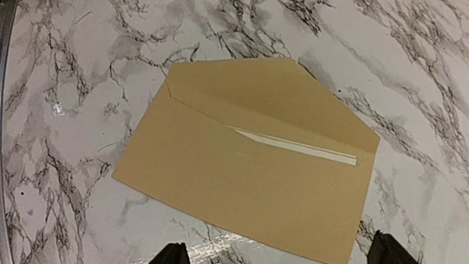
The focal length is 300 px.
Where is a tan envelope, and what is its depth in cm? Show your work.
Pixel: (244, 144)
Opposite edges: (226, 228), (289, 59)
Size in the image = √((289 - 226)² + (228 - 59)²) = 180 px
Actual size ≈ 16.1 cm
Distance from the camera = focal length · actual size / size in the image = 300 · 16.1 / 180 = 26.8 cm
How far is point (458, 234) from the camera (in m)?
0.243
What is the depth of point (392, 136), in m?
0.285
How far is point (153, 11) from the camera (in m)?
0.330
